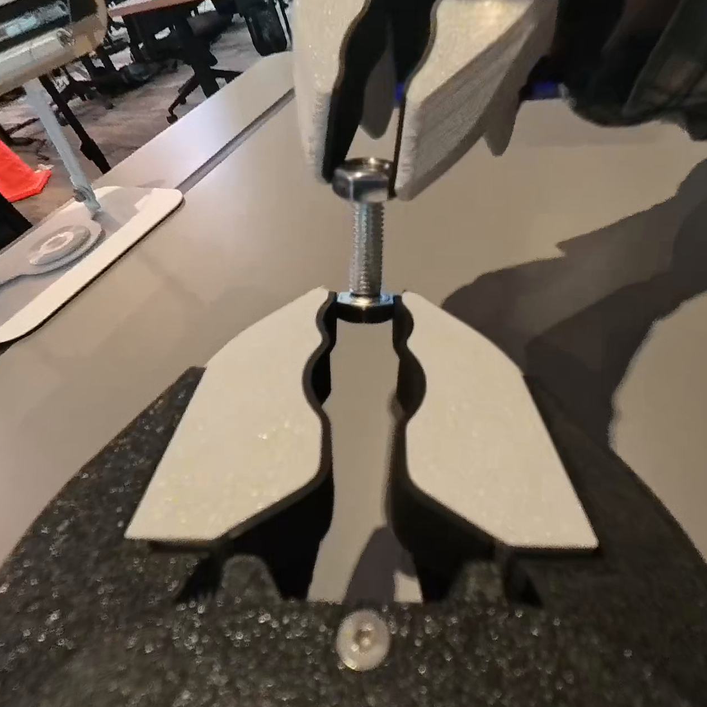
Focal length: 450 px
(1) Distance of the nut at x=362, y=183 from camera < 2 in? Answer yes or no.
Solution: no
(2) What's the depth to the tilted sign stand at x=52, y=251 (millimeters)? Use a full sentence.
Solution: The depth of the tilted sign stand at x=52, y=251 is 442 mm.
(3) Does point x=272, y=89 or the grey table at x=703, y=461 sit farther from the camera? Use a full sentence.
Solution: Of point x=272, y=89 and the grey table at x=703, y=461, the camera is farther from point x=272, y=89.
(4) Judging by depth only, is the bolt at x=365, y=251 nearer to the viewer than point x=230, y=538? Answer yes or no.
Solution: no
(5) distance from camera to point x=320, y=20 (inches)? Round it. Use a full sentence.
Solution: Point x=320, y=20 sits 4 in from the camera.
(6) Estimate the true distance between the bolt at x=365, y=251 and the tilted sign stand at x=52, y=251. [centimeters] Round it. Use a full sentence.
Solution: As the crow flies, the bolt at x=365, y=251 to the tilted sign stand at x=52, y=251 is 44 cm.
